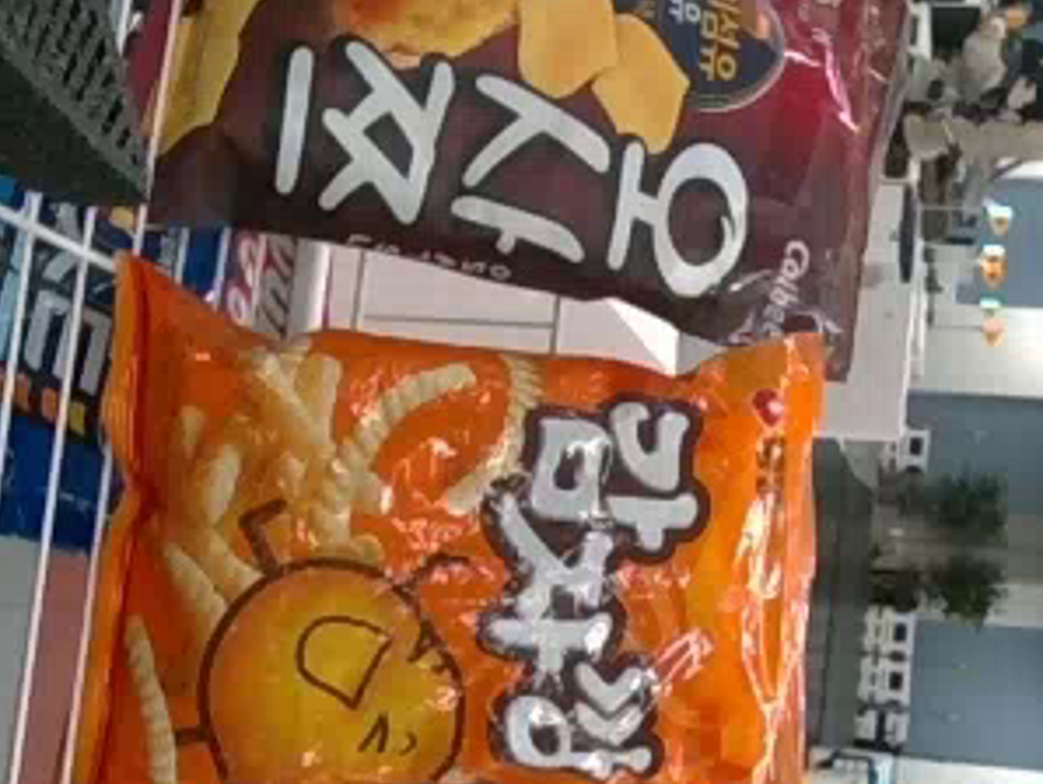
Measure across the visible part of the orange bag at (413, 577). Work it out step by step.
Actual size ~ 22.2 cm
Edge pixels: (107, 553), (805, 608)
Size in the image = sqrt((805 - 107)**2 + (608 - 553)**2) = 700 px
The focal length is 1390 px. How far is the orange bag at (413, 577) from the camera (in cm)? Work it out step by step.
Distance = focal length * actual size / size in the image = 1390 * 22.2 / 700 = 44.1 cm
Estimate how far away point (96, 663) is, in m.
0.394
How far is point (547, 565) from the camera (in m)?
0.416
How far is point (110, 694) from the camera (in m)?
0.397
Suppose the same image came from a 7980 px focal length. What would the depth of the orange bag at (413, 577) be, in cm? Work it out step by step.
Distance = focal length * actual size / size in the image = 7980 * 22.2 / 700 = 253.1 cm
